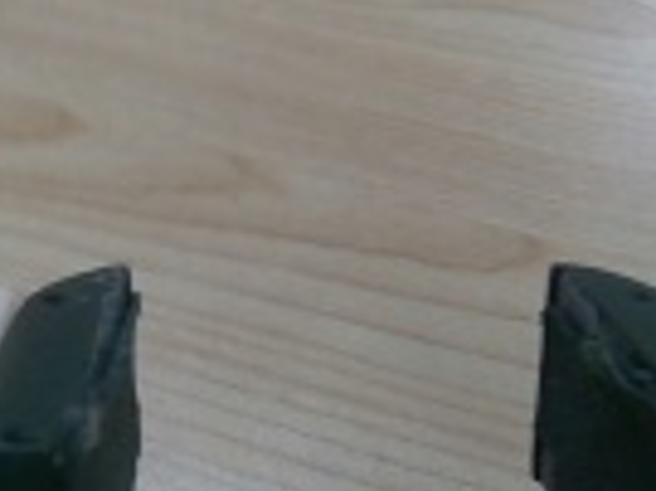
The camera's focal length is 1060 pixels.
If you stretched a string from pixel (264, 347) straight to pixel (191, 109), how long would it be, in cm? I get 5.1cm.
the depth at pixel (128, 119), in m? Pixel (128, 119) sits about 0.189m away.
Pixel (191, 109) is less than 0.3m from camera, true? Yes
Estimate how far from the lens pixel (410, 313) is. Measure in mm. I'd say 165mm.
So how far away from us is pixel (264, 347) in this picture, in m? Somewhere near 0.161m.
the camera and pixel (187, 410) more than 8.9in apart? No
